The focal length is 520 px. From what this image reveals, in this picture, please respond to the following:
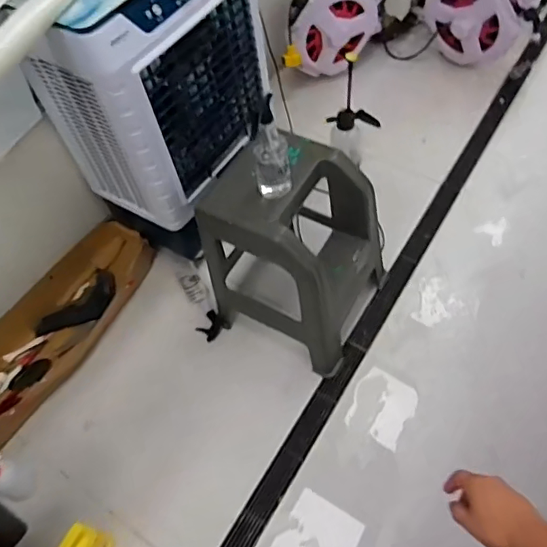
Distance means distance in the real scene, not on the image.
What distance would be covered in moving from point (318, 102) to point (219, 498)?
1.814 m

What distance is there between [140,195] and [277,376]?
2.422 feet

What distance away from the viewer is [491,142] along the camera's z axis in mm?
2203

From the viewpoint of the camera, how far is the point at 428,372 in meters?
1.778

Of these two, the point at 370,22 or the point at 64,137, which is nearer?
the point at 64,137

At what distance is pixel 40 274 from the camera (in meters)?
1.899

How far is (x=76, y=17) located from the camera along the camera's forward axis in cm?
114.4

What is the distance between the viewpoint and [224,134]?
1.702m

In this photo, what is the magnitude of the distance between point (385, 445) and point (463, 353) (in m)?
0.428

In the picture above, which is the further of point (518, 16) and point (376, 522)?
point (518, 16)

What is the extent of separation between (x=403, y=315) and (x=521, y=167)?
31.76 inches

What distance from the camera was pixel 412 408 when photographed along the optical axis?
5.640 feet

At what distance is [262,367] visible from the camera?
5.859ft

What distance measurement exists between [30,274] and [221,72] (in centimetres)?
98.3

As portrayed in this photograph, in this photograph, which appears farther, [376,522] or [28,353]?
[28,353]

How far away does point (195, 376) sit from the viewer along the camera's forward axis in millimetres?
1823

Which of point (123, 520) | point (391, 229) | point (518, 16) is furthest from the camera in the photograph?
point (518, 16)

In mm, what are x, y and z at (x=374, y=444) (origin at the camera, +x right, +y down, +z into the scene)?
(317, 528, 1640)

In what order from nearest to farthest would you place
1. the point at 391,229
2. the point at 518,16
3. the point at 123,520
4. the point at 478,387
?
the point at 123,520 → the point at 478,387 → the point at 391,229 → the point at 518,16

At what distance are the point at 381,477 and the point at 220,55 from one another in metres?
1.358

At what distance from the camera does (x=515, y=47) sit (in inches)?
89.54

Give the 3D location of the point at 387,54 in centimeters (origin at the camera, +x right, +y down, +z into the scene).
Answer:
(59.2, -113.2, 260.4)

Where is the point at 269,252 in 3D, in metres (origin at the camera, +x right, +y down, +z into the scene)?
(-0.010, -0.055, 1.340)
